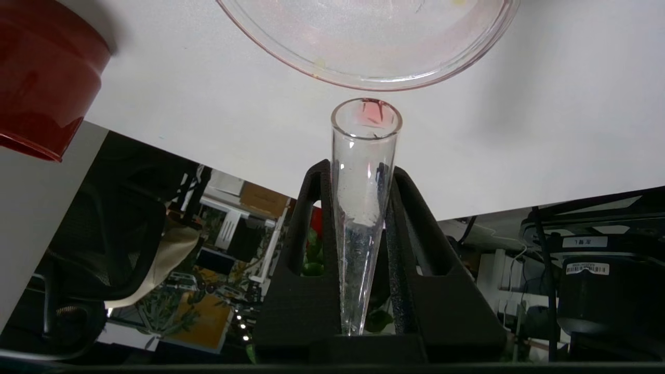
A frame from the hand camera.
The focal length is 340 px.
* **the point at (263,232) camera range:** 289 centimeters
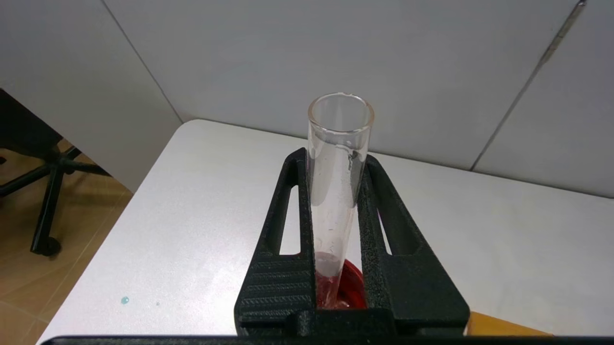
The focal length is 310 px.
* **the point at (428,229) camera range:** 33 centimeters
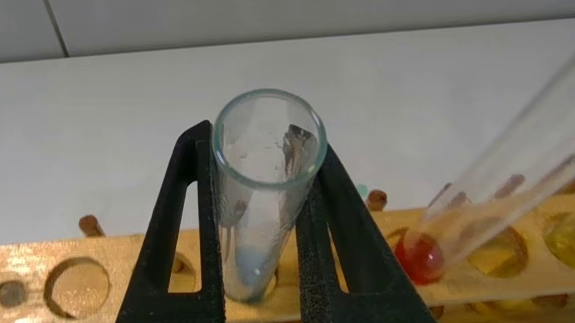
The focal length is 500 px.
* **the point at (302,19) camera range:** 37 centimeters
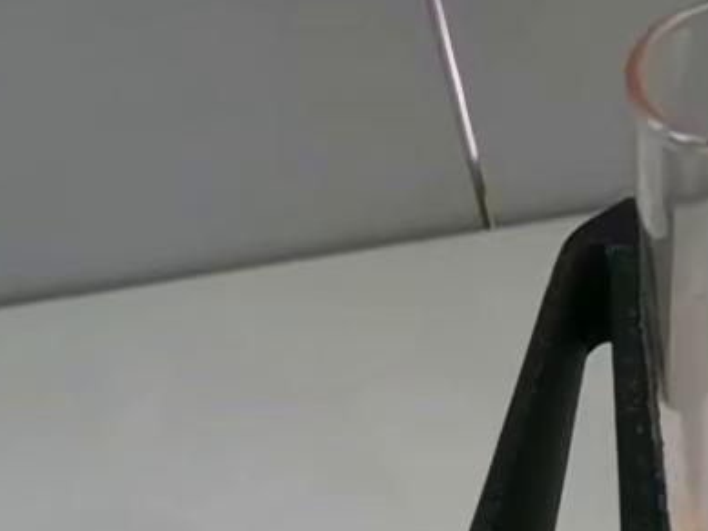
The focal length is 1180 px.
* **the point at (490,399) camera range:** 34 centimeters
